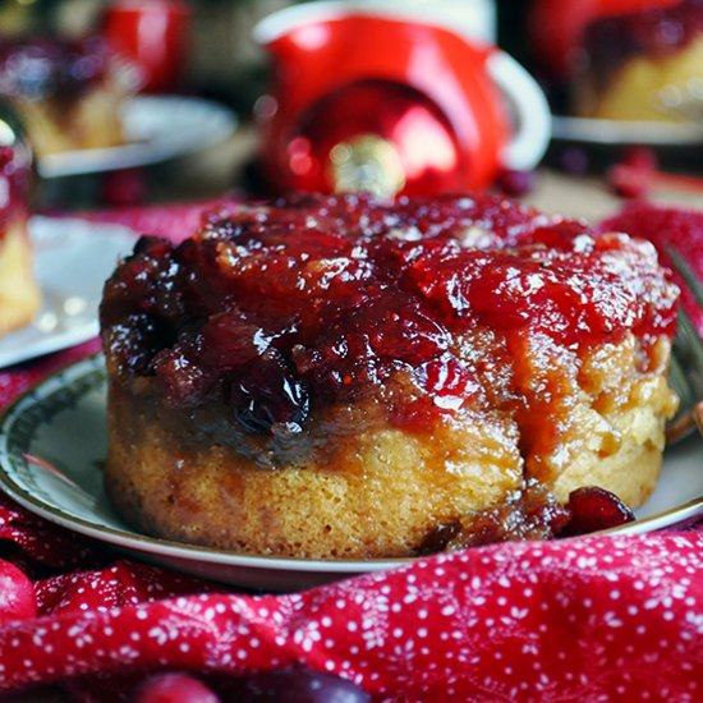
[INFO] measured depth of the white plate at 150,137: 771 mm
[INFO] the red mug at 393,105 maximum length: 98 mm
[INFO] the cranberry upside down cake at 382,375 major axis length: 117 mm
[INFO] farther object (the cranberry upside down cake at 382,375 | the red mug at 393,105): the red mug
